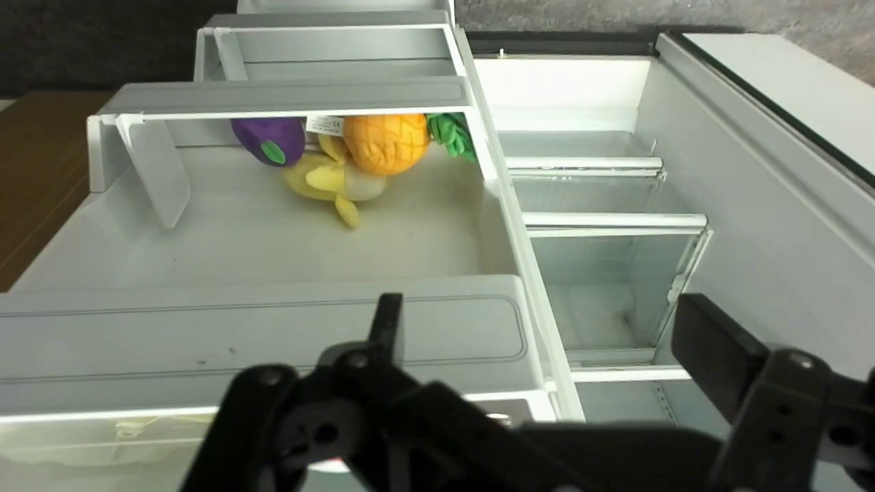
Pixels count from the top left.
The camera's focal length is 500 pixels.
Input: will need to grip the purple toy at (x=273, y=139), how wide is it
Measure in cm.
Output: about 7.1 cm
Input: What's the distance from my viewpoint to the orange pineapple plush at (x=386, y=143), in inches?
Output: about 20.8 in
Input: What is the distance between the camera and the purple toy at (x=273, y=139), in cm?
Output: about 54.8 cm
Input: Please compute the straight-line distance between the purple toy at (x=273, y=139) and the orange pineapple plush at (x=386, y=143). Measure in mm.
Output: about 127 mm
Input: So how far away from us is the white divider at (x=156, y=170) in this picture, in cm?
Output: about 55.1 cm
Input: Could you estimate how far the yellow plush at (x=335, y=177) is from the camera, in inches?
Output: about 23.1 in
